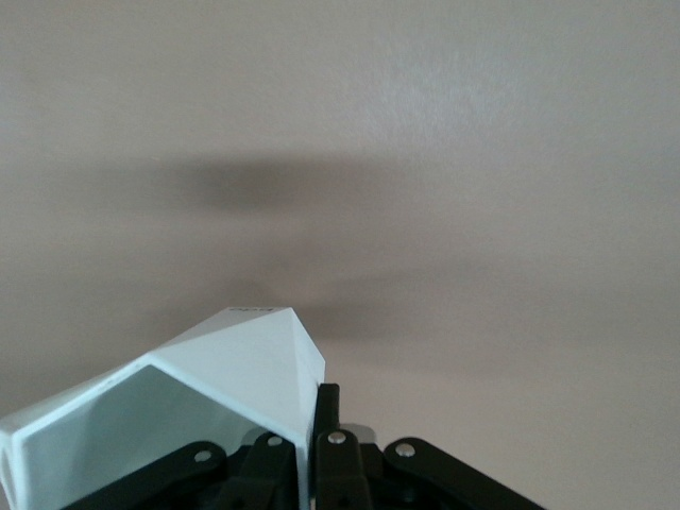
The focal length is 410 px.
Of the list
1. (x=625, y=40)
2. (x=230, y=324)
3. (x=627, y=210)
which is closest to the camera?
(x=230, y=324)

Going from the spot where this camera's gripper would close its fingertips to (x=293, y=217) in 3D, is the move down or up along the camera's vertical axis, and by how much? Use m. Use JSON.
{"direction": "up", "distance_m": 0.084}

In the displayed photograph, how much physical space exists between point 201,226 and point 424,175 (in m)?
0.138

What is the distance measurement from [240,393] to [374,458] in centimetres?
4.6

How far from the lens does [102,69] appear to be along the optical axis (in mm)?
230

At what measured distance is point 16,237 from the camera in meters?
0.260

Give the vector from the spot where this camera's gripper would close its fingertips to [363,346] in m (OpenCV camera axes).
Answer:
(0.025, 0.000, 0.107)

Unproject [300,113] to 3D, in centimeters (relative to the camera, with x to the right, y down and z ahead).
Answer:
(-2.4, -8.1, 23.2)

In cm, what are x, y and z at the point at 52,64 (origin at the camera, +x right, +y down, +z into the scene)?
(-16.4, -10.9, 23.0)

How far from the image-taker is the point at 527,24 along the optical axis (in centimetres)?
21.5

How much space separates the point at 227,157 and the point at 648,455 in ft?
1.132

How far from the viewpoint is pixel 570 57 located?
0.715 ft

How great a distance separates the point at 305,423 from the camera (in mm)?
124

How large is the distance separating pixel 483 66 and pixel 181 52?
16.6 cm

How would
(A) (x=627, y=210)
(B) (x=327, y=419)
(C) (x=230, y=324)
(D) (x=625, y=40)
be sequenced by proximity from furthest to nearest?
1. (A) (x=627, y=210)
2. (D) (x=625, y=40)
3. (C) (x=230, y=324)
4. (B) (x=327, y=419)

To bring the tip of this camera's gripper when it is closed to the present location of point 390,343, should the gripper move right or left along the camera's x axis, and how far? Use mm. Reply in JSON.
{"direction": "right", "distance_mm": 42}

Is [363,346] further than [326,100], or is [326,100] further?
[363,346]

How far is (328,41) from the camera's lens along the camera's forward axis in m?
0.221

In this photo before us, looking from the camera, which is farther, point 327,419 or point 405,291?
point 405,291

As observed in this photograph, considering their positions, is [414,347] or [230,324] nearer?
[230,324]

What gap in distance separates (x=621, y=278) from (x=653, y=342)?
51mm

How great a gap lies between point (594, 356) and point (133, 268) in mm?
304

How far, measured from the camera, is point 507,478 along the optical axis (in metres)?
0.294

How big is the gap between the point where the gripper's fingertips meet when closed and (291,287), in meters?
0.107

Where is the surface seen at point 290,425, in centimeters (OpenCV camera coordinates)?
(-1.5, 4.9, 11.9)

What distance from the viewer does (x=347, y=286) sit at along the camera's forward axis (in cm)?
25.9

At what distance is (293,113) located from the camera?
232mm
